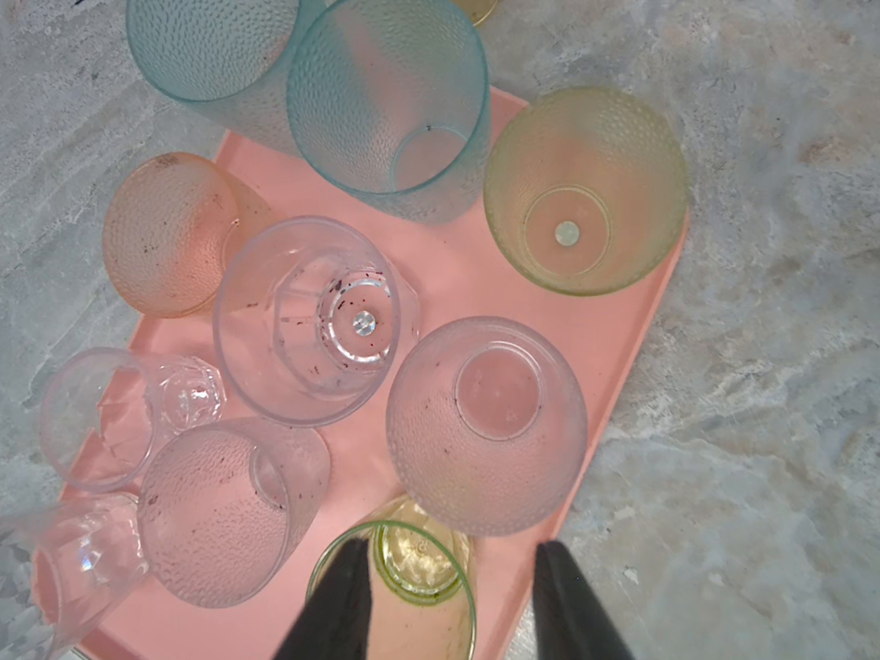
Question: What would it take, sideways and vertically, for the arm to point at the frosted dimpled plastic tumbler near (222, 5)? A rough figure will do.
Answer: left by 92 mm; up by 80 mm

Question: How far are the gripper fingertips from the salmon-pink tray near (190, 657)? A rough figure will do.
Answer: 311 mm

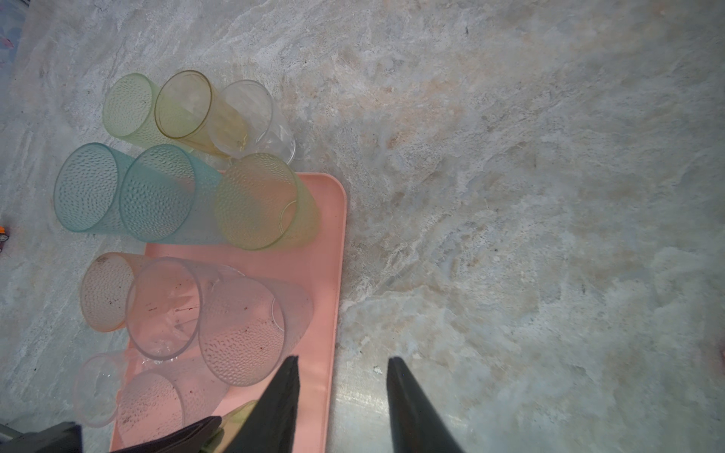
Question: What would it take, sideways and vertically, for the arm to point at the frosted dimpled plastic tumbler near (94, 167)? A rough figure will do.
Answer: left by 228 mm; up by 27 mm

Question: How far are the gripper fingertips from the salmon-pink tray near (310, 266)? A rough figure will do.
Answer: 203 mm

